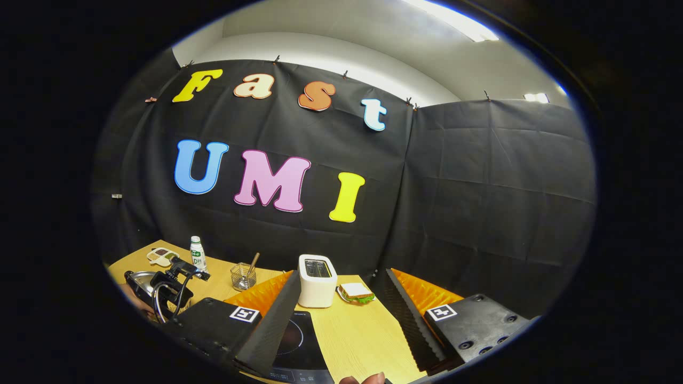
How much more remote from the camera is the spot at column 357, row 184 than the spot at column 248, row 176?
Answer: It's 9.5 inches farther away.
Tell which is farther away: the sandwich at column 355, row 292 or the spot at column 259, row 79.
Answer: The spot at column 259, row 79 is the farther one.
distance from camera to the toaster at column 316, row 288?
Answer: 17.8 inches.
From the camera, how far is the spot at column 229, row 282?
Answer: That's 19.5 inches.
How far back from the lens is the spot at column 221, row 284?
Answer: The spot at column 221, row 284 sits about 18.3 inches away.
What is the direct line distance between the toaster at column 316, row 288 and the sandwich at column 355, row 292?
Answer: About 6.8 inches.
